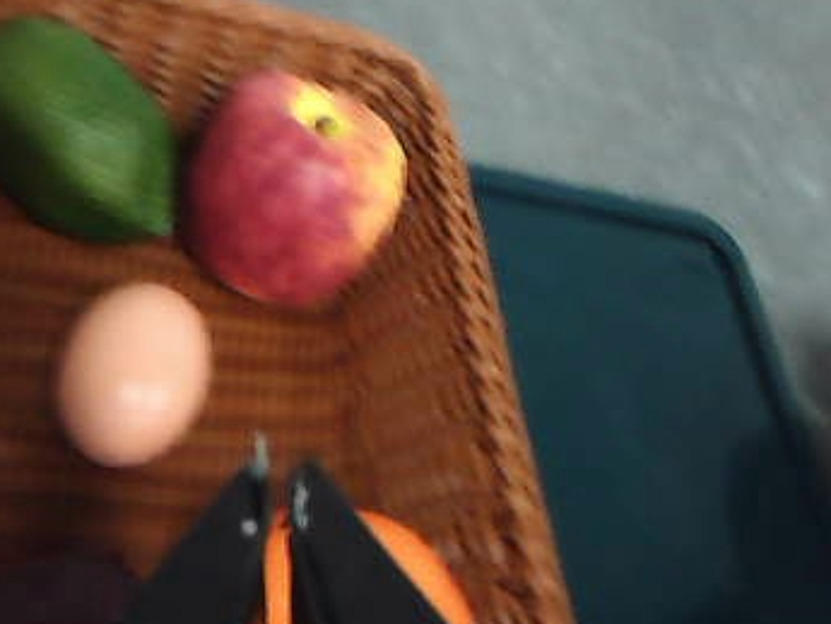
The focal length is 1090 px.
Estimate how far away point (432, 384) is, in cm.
35.4
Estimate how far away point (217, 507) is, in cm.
11.3
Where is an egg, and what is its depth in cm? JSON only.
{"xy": [131, 386], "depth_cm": 30.5}
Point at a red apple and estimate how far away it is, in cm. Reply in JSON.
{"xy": [297, 169], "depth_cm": 33.8}
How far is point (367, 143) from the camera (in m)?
0.354
